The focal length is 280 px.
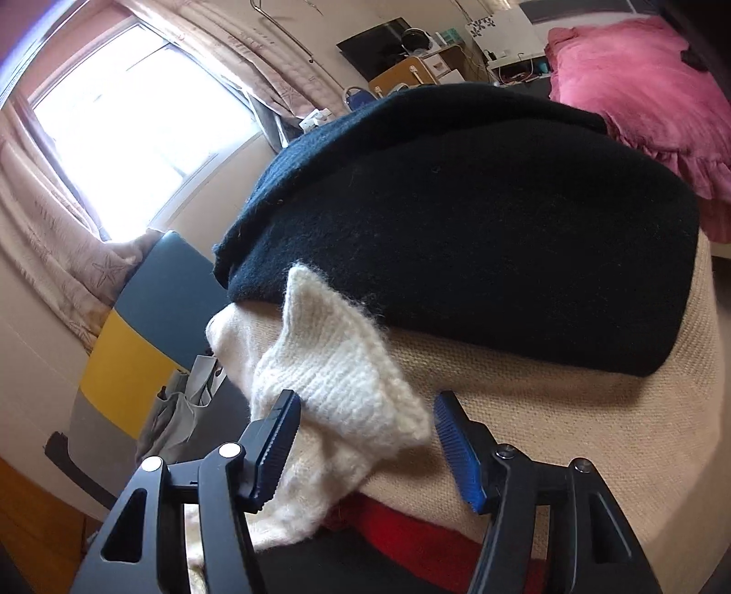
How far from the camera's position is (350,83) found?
3.693ft

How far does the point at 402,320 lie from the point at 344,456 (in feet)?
0.213

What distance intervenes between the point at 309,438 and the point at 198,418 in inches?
14.47

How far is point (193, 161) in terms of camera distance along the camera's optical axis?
0.996 metres

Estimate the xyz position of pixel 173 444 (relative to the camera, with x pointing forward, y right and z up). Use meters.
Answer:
(0.377, -0.337, -0.216)

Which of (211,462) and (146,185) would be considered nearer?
(211,462)

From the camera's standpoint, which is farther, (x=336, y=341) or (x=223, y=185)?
(x=223, y=185)

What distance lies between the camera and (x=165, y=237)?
0.805 m

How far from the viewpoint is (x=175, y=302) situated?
83.5cm

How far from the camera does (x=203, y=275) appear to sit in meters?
0.887

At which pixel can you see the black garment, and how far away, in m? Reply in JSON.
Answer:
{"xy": [457, 220], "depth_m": 0.110}

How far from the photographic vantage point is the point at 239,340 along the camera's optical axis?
8.10 inches

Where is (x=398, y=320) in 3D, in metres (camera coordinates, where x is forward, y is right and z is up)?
(0.122, 0.014, 0.000)

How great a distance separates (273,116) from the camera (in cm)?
110.4

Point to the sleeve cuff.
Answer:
(347,384)

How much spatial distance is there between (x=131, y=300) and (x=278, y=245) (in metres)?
0.973

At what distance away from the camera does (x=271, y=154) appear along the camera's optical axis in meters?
1.177

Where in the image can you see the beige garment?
(594,411)

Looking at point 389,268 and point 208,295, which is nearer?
point 389,268

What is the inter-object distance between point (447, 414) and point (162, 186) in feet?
4.745

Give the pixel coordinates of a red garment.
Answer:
(402, 535)
